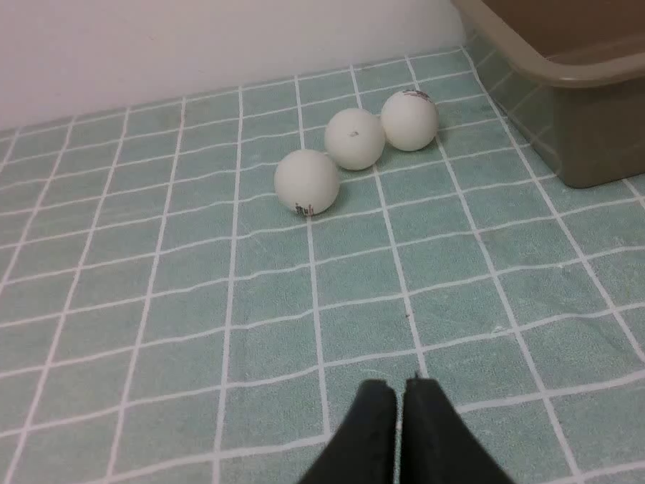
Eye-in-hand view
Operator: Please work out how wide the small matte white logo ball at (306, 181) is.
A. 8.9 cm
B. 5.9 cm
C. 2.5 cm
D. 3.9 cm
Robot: D
